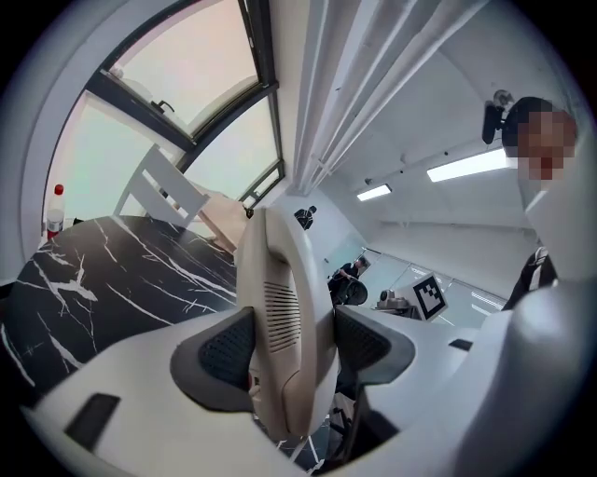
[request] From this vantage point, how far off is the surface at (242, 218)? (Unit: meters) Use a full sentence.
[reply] Relative to the camera, the surface at (242, 218) sits at a depth of 1.183 m.
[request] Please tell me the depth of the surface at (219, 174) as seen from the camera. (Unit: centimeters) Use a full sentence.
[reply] The distance from the camera to the surface at (219, 174) is 148.4 cm.
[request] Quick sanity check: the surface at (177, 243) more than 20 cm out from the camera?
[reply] Yes.
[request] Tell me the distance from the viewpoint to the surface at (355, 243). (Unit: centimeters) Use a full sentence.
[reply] The estimated depth of the surface at (355, 243) from the camera is 463.0 cm.
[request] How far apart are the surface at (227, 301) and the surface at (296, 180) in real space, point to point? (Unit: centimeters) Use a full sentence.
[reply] The segment joining the surface at (227, 301) and the surface at (296, 180) has a length of 346.3 cm.
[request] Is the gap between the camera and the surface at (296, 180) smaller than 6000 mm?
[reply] Yes.
